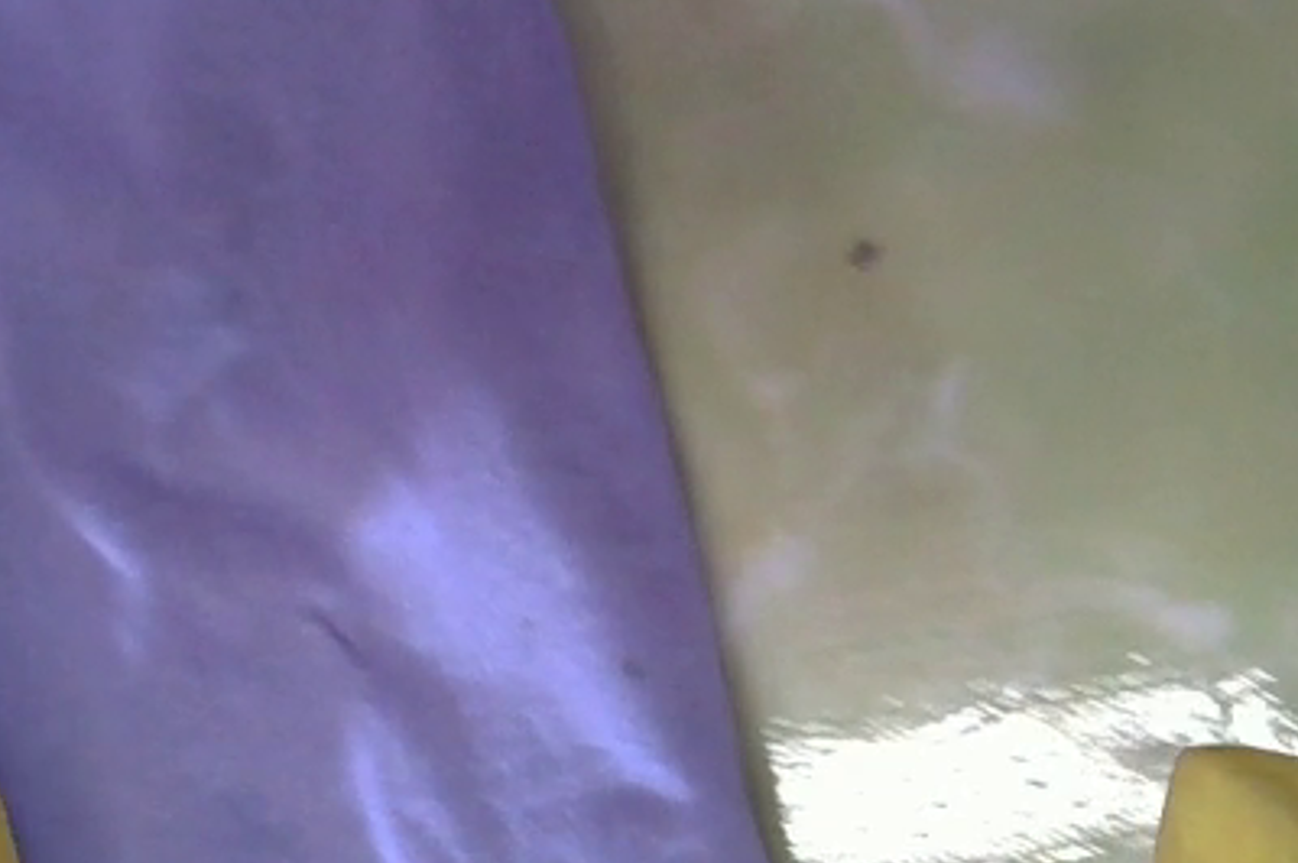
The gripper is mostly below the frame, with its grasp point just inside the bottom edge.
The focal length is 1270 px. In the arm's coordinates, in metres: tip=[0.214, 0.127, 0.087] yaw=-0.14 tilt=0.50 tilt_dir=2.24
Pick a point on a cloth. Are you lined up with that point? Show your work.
Cloth: at (92, 374)
Spot straight below the gripper: (796, 555)
Offset right in the picture: about -0.108 m
Offset up in the picture: about 0.022 m
Picture right, in the arm's axes = (cos(yaw), sin(yaw)) = (cos(-0.14), sin(-0.14)) = (0.990, -0.140)
Picture up, in the arm's axes = (-sin(yaw), cos(yaw)) = (0.140, 0.990)
Move = offset right * picture right + offset up * picture up = -0.108 * (0.990, -0.140) + 0.022 * (0.140, 0.990) = (-0.104, 0.037) m
Goal = tip + move = (0.214, 0.127) + (-0.104, 0.037) = (0.110, 0.164) m
Length of the move = sqrt((-0.104)^2 + 0.037^2) = 0.110 m
Lined up (within 0.02 m)? 0.110 >= 0.02, so no
